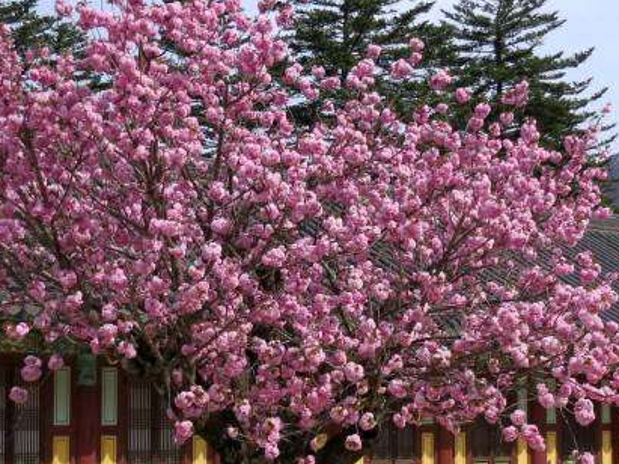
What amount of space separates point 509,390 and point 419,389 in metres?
1.15

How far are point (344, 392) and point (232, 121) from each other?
213 centimetres

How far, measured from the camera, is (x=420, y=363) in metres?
9.62

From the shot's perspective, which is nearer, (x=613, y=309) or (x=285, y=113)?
(x=285, y=113)

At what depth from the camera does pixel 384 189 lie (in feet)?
32.6

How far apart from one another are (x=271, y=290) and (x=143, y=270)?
106 cm

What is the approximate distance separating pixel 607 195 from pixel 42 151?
137 feet

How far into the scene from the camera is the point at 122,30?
929 cm

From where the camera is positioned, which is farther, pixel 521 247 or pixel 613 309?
pixel 613 309

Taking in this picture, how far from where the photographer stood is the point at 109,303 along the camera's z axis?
369 inches

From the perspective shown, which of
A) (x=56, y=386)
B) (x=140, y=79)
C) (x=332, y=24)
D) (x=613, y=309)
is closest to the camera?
(x=140, y=79)

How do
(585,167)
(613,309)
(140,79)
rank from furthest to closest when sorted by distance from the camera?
(613,309), (585,167), (140,79)

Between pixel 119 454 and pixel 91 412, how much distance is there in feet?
2.86

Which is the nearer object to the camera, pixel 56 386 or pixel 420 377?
pixel 420 377

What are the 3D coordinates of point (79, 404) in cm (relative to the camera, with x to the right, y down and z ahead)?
(-359, 269, 2118)

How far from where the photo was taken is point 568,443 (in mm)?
27339

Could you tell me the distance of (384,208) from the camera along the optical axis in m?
9.38

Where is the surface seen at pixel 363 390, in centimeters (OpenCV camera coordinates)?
(39, 113, 958)

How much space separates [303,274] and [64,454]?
40.5 feet

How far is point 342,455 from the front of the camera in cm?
1018

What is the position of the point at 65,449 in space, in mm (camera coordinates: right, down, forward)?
(-3757, 3355, 20884)

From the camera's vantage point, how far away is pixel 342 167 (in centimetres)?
974

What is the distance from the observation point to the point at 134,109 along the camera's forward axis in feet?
29.9
